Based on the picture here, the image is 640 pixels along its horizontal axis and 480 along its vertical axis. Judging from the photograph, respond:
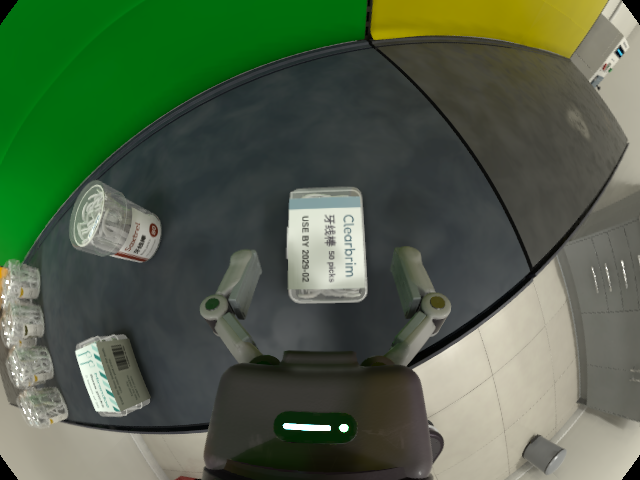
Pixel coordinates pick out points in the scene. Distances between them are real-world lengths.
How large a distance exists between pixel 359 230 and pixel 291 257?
0.163 ft

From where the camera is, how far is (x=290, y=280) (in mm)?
152

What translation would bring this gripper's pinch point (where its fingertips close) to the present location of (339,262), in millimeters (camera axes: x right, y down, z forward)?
(10, 5, 33)

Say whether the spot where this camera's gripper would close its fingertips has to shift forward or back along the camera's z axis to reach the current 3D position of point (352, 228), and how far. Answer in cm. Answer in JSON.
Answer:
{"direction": "forward", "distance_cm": 3.8}

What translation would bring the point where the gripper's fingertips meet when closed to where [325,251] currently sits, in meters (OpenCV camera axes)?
(0.001, -0.002, 0.035)

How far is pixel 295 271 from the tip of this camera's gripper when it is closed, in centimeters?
4.0

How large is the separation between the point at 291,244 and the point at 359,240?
46mm

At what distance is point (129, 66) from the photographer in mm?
139

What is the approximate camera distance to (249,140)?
0.207m

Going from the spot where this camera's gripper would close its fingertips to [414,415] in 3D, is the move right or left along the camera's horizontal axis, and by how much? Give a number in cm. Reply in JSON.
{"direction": "right", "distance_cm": 2.0}

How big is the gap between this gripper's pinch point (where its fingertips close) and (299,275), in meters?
0.039

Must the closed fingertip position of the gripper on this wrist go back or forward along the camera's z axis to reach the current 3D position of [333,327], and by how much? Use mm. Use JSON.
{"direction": "forward", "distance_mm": 44}

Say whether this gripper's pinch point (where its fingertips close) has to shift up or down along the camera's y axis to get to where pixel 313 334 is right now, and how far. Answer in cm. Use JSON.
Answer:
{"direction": "down", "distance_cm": 6.0}

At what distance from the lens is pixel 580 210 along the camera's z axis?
0.547 ft

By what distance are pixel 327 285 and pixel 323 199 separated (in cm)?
6.0

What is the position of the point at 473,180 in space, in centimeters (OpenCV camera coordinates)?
(14.7, -5.7, 18.4)

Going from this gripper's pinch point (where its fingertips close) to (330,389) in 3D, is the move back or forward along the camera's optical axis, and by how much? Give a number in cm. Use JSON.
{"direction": "back", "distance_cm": 7.1}

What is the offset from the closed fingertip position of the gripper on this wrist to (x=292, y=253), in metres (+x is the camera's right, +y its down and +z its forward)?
(-0.021, -0.001, 0.036)

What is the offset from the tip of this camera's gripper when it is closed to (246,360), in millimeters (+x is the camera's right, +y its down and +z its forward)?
(-29, 33, -48)

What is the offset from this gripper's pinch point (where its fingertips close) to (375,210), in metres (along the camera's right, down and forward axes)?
(0.042, -0.034, 0.063)
